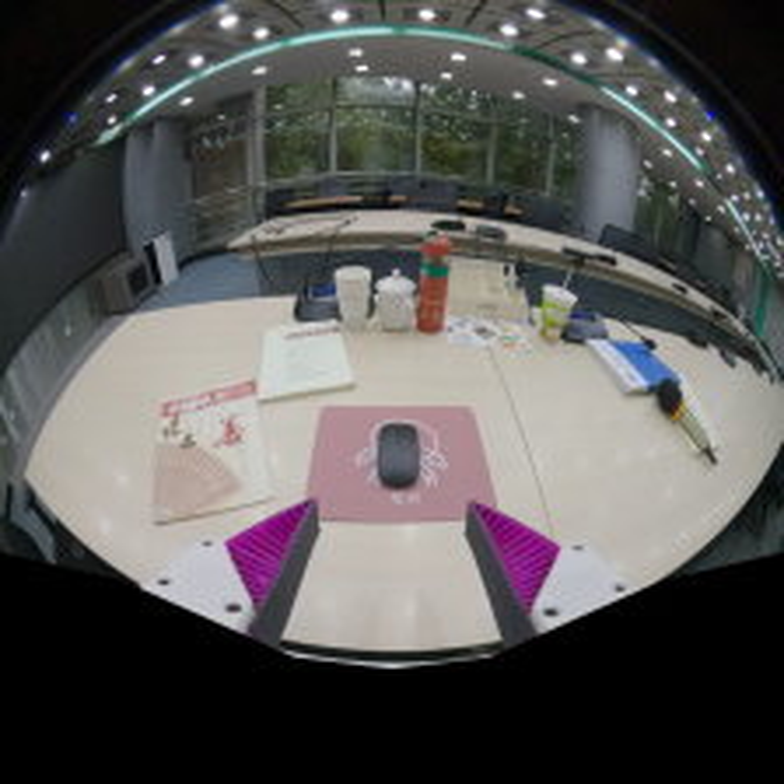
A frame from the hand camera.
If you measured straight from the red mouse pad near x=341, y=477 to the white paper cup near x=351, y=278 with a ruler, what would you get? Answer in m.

about 0.413 meters

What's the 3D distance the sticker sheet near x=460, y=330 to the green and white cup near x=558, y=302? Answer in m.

about 0.255 meters

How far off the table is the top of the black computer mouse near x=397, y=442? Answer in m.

about 0.034 meters

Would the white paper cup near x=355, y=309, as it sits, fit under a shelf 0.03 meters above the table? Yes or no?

no

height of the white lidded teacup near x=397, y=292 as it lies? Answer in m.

about 0.119 meters

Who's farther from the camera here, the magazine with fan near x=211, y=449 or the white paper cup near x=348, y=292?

the white paper cup

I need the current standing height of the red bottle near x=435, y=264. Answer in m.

about 0.216 meters

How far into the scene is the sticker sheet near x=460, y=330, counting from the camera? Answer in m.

about 0.730 meters

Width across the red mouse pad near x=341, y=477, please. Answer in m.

about 0.255 meters

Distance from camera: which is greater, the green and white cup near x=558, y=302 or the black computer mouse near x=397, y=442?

the green and white cup

